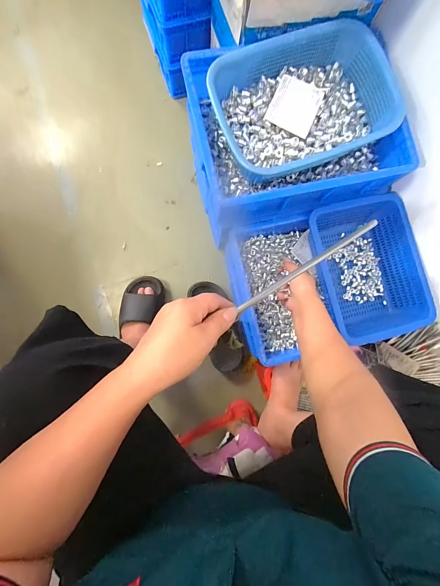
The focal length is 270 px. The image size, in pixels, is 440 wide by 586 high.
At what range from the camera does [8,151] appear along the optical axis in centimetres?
76.7

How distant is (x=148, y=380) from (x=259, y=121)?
1.776ft

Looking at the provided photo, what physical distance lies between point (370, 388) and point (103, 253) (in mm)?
718

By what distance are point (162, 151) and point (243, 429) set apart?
791 mm

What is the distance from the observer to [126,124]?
81.2cm

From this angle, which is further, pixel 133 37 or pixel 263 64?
pixel 133 37

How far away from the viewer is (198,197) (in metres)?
0.802

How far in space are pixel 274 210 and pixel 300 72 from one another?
11.13 inches

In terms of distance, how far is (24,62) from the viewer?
78.0cm

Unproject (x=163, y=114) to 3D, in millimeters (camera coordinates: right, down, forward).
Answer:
(-174, -555, 833)

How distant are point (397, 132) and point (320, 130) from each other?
16.0cm

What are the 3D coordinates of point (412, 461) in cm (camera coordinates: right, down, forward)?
(17.5, 15.4, 24.4)

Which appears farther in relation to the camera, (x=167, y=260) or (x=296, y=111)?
(x=167, y=260)

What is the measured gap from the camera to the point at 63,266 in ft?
2.487

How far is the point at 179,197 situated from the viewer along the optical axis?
2.638 feet

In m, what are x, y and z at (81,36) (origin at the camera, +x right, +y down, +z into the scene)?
(-0.417, -0.777, 0.811)

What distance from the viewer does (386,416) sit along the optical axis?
0.307 m

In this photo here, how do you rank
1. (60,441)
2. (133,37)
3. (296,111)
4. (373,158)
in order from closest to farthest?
(60,441), (296,111), (373,158), (133,37)

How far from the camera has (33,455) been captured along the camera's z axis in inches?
9.16

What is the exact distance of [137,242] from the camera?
0.786 metres

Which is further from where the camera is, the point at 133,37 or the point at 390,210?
the point at 133,37

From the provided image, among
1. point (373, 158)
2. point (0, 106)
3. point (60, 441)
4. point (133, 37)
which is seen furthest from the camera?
point (133, 37)

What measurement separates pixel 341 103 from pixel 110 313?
0.739 meters
